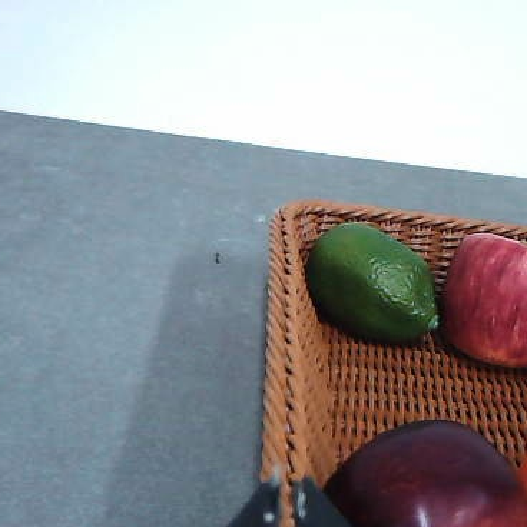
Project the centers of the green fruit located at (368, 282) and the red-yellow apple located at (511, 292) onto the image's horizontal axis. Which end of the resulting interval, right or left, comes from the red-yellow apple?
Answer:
right
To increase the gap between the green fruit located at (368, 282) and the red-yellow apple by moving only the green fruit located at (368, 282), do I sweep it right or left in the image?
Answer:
left
